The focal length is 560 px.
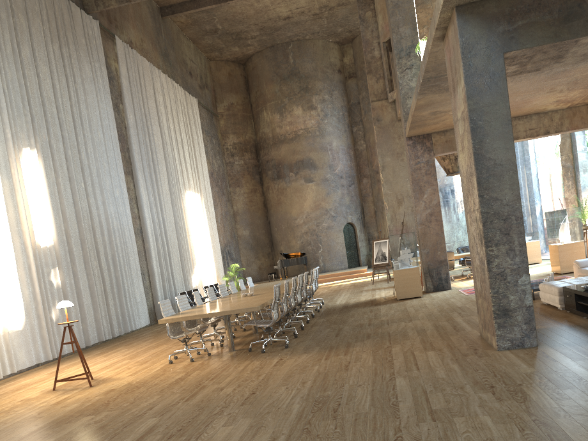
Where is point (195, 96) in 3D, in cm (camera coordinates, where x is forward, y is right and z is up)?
(2558, -433, 535)

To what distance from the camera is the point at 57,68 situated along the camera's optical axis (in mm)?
13772

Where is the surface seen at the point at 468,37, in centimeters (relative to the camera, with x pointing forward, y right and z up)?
(651, 191, 198)

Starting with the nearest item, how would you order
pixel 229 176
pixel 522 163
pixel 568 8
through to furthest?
1. pixel 568 8
2. pixel 229 176
3. pixel 522 163

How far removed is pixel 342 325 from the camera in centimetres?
1033

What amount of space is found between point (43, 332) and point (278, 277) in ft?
62.9

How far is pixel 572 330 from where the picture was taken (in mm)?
6866

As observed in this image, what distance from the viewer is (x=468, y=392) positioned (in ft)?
15.9

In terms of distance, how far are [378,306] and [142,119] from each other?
10.3m

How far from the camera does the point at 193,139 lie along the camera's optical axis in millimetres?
23429

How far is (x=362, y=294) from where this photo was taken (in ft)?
53.6

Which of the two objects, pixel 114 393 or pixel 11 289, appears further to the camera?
pixel 11 289

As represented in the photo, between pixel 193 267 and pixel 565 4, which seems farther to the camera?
pixel 193 267

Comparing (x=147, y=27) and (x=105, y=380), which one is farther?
(x=147, y=27)

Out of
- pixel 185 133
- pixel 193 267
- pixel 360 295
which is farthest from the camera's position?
pixel 185 133

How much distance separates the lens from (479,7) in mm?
6508

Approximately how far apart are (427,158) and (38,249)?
29.9ft

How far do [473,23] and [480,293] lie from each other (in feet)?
10.1

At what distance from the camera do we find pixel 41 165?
12249 mm

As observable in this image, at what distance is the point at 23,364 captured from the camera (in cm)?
1022

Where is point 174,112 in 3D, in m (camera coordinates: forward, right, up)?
(21.77, -4.49, 3.98)

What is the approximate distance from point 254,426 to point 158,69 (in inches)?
717

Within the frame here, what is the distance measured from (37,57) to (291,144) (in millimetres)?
16291
